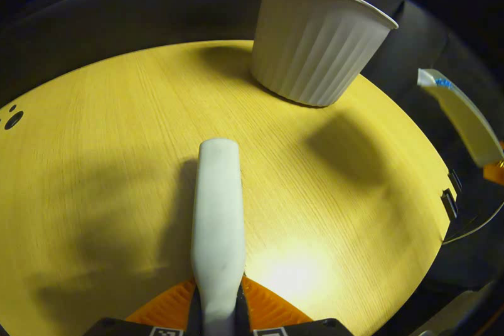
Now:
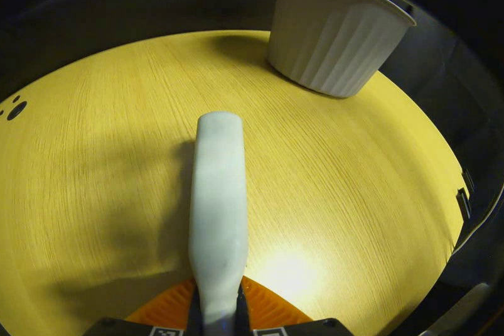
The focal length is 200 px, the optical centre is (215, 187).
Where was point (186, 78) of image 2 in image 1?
[172, 92]
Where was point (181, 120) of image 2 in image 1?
[167, 134]
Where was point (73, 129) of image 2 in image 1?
[68, 140]
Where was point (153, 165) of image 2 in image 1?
[143, 177]
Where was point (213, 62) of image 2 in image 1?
[198, 75]
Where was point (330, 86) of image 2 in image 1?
[308, 96]
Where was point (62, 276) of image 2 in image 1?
[62, 276]
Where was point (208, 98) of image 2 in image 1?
[192, 112]
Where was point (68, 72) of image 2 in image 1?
[62, 83]
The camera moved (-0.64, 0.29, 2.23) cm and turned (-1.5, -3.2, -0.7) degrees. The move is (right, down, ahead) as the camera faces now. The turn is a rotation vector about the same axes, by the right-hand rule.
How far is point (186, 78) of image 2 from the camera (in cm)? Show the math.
Match in image 1: (172, 92)
Lens distortion: too large to triangulate
Depth by eye ~ 21.8 cm
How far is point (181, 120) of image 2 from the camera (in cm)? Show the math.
Match in image 1: (167, 134)
Lens distortion: too large to triangulate
Depth by eye ~ 18.8 cm
